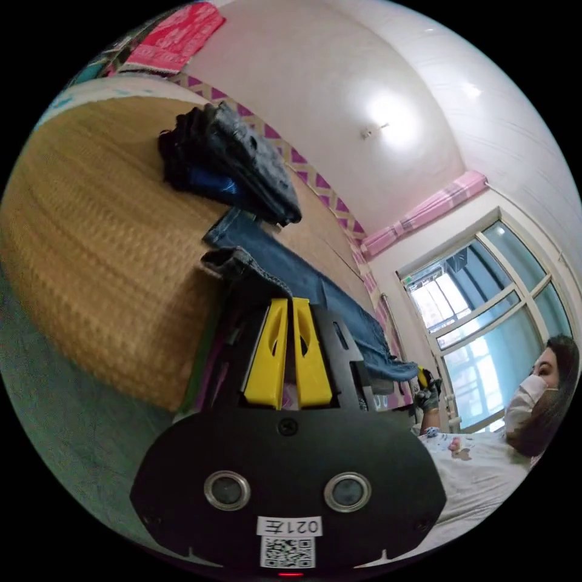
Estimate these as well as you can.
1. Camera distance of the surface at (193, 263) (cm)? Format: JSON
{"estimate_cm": 25.5}
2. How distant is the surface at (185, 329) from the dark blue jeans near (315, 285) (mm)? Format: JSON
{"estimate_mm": 460}
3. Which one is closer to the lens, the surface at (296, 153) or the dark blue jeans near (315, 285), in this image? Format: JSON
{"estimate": "dark blue jeans near (315, 285)"}
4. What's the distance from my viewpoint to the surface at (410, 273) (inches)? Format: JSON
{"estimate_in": 73.1}
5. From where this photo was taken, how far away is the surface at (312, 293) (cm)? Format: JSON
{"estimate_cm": 55.1}
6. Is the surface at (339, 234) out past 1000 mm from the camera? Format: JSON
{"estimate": true}
